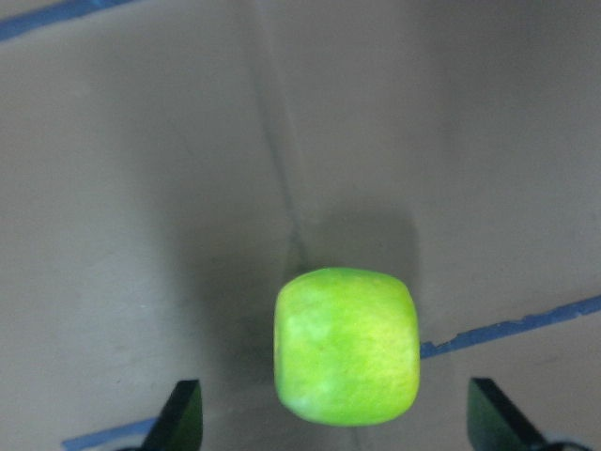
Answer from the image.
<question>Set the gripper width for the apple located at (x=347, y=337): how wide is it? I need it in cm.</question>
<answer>I'd estimate 6.9cm.</answer>
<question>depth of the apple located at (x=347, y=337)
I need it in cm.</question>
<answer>It's about 19.9cm away.</answer>
